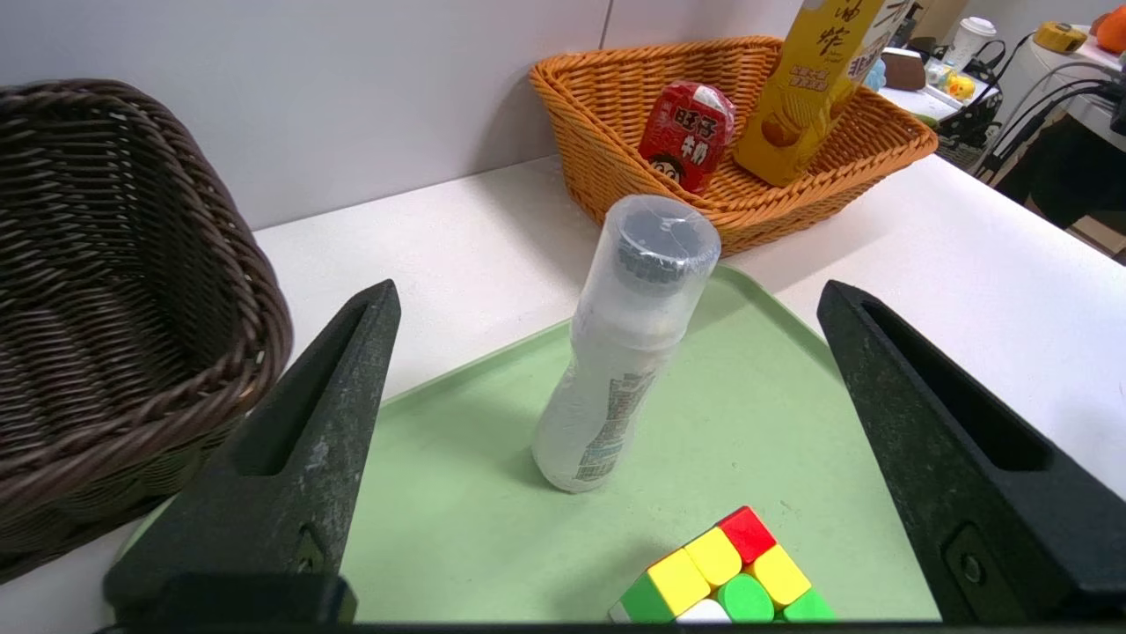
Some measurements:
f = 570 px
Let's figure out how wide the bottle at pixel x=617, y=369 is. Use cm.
My estimate is 3.7 cm.
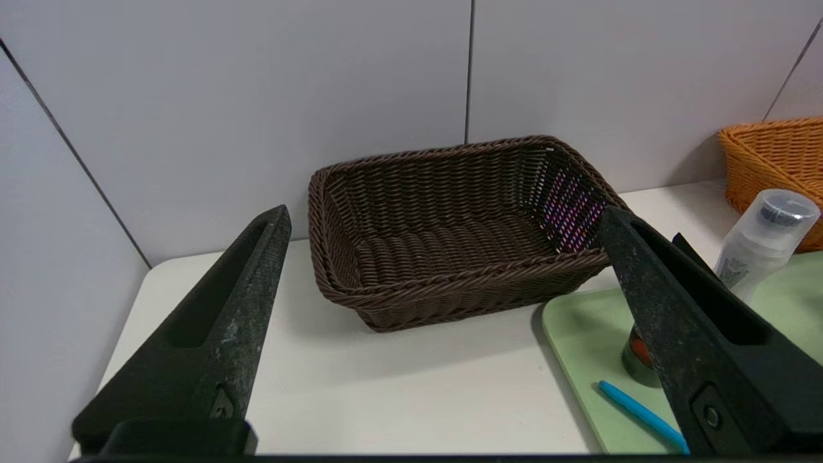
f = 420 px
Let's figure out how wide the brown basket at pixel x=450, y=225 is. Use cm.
My estimate is 18.9 cm.
